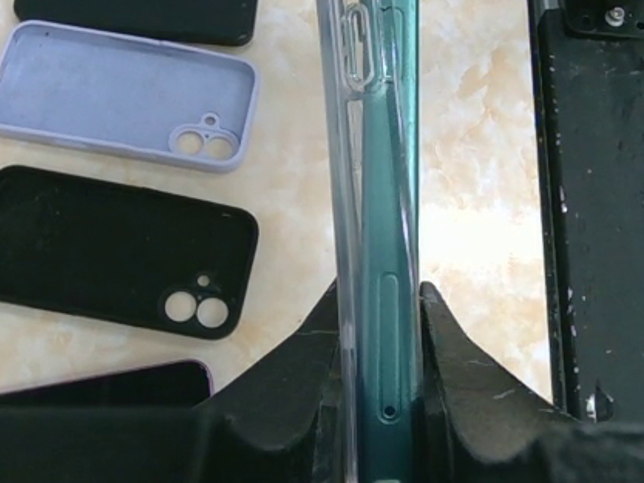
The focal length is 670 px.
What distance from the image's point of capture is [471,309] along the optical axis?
1.277ft

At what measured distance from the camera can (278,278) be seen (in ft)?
1.271

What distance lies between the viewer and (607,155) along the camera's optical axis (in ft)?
1.379

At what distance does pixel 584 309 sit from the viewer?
0.390 metres

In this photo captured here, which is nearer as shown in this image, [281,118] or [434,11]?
[281,118]

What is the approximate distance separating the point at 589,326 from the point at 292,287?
17.7cm

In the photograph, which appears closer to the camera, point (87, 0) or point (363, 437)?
point (363, 437)

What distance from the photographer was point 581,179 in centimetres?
41.5

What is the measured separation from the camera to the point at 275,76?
1.398 feet

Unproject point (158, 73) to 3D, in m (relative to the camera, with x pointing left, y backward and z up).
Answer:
(0.100, -0.417, 0.104)

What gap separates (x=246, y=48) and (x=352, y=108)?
14.15 inches

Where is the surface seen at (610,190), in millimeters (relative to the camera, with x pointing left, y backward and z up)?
(-186, -413, 33)

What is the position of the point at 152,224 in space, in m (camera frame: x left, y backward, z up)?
(0.095, -0.387, 0.010)

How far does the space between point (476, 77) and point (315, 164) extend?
0.414ft

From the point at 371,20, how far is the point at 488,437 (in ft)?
0.189

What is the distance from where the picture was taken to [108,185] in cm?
39.0

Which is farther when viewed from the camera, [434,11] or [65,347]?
[434,11]

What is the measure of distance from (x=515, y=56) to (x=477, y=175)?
9.5 cm

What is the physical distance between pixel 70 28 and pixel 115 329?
18.8cm

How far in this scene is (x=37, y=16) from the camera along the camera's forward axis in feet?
1.383

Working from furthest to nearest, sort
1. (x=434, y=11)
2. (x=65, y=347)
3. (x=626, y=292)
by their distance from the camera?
1. (x=434, y=11)
2. (x=626, y=292)
3. (x=65, y=347)

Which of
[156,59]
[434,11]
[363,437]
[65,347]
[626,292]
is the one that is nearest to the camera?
[363,437]

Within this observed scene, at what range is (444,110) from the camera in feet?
1.401
